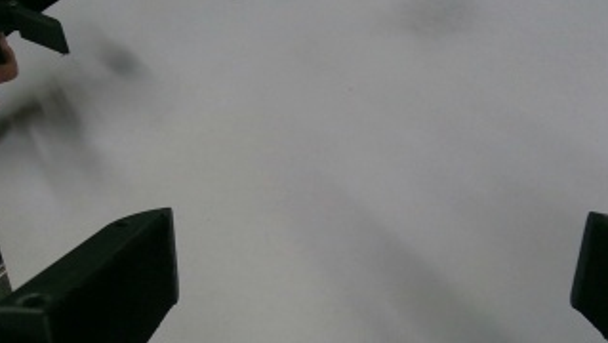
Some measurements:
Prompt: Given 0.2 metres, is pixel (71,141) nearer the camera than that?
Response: no

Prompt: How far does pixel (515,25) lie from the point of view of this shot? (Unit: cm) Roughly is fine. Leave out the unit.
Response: 26

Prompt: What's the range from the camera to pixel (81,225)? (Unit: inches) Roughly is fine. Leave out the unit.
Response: 12

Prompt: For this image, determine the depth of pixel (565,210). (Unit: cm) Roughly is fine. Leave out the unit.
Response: 19

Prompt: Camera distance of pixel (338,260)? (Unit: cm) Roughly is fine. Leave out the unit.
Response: 22

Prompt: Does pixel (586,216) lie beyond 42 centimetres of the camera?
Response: no

